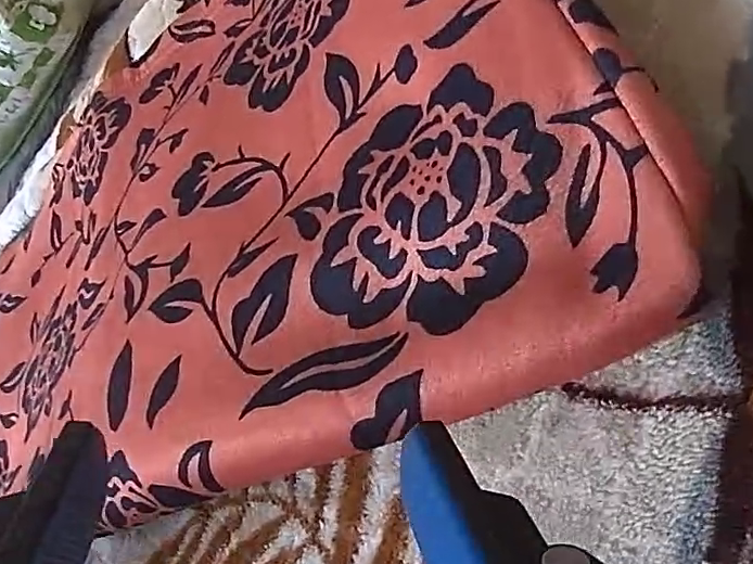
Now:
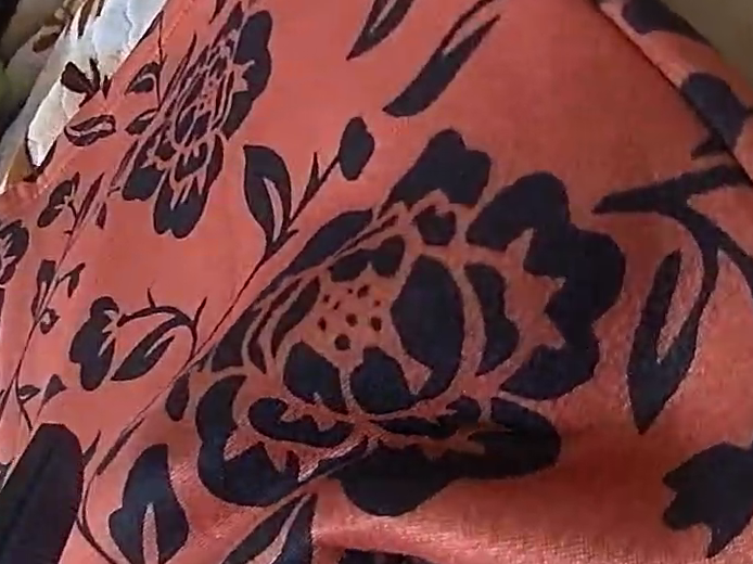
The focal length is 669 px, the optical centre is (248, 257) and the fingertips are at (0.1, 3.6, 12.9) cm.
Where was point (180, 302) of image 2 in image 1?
[266, 155]
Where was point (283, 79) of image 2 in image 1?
[358, 11]
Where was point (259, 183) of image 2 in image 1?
[336, 80]
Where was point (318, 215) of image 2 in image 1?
[380, 105]
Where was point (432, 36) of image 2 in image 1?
[458, 2]
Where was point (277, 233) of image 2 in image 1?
[348, 114]
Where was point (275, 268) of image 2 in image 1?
[353, 139]
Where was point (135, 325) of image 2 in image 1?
[226, 170]
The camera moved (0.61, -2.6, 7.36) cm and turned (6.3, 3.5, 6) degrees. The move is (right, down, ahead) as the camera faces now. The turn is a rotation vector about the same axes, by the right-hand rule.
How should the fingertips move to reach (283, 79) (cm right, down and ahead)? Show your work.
Same point in image 1: (358, 11)
Lens distortion: too large to triangulate
Estimated depth: about 15.7 cm
Right of the camera = (x - centre x) * depth / focal length = (283 - 248) * 15.7 / 669 = 0.8 cm
Down from the camera = (y - centre y) * depth / focal length = (79 - 257) * 15.7 / 669 = -4.2 cm
From the fingertips = (right, down, depth) - fingertips = (0.8, -4.2, 15.7) - (0.1, 3.6, 12.9) = (0.7, -7.8, 2.8) cm
Would closing now pinch that exact spot? no
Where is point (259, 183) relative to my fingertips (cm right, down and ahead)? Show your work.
Same point in image 1: (336, 80)
Lens distortion: too large to triangulate
Estimated depth: about 15.5 cm
Right of the camera = (x - centre x) * depth / focal length = (259 - 248) * 15.5 / 669 = 0.3 cm
Down from the camera = (y - centre y) * depth / focal length = (183 - 257) * 15.5 / 669 = -1.7 cm
From the fingertips = (right, down, depth) - fingertips = (0.3, -1.7, 15.5) - (0.1, 3.6, 12.9) = (0.2, -5.3, 2.6) cm
Would closing now pinch that exact spot? no
